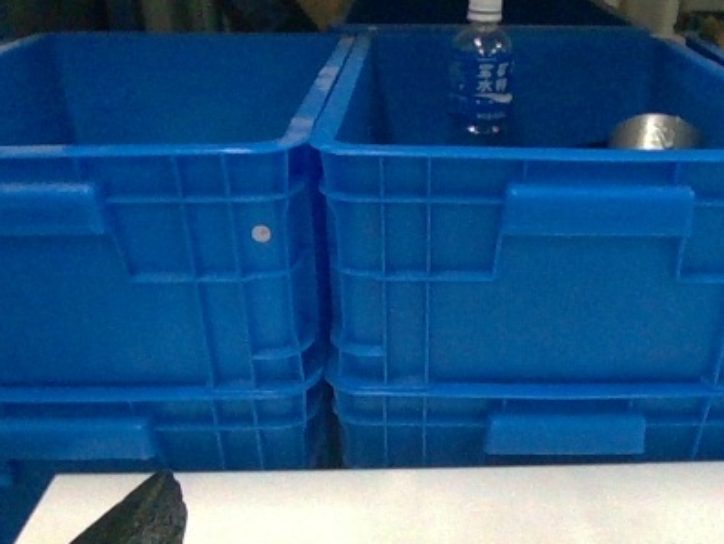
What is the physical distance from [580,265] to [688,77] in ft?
1.144

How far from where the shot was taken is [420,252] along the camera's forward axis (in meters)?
0.431

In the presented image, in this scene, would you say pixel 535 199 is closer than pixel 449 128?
Yes

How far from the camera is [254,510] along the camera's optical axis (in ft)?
1.491

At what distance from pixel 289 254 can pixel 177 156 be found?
0.080m

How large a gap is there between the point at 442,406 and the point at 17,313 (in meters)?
0.263

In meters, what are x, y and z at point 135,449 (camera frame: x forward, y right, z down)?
(0.480, -0.143, 0.114)

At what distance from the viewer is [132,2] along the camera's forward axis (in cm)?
104.8

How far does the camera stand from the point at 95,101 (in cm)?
78.9

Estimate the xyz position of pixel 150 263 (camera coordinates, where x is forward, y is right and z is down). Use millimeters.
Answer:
(435, -119, -4)

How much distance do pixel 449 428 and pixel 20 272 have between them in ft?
0.901

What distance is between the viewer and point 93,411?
0.484 metres

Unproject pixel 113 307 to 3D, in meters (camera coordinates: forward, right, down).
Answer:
(0.450, -0.145, 0.022)

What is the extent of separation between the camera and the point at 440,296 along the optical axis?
0.444 meters

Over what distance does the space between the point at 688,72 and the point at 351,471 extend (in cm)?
48.2

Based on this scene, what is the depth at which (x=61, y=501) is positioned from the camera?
0.472 meters

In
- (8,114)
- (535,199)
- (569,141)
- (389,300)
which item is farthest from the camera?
(569,141)

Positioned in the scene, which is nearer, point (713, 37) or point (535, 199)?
point (535, 199)

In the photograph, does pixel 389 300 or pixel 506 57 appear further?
pixel 506 57

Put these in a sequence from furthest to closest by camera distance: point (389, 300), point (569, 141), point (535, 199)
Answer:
point (569, 141) > point (389, 300) > point (535, 199)

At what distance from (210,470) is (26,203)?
0.207 m

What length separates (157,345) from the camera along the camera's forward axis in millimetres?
461

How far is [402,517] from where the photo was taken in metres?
0.440
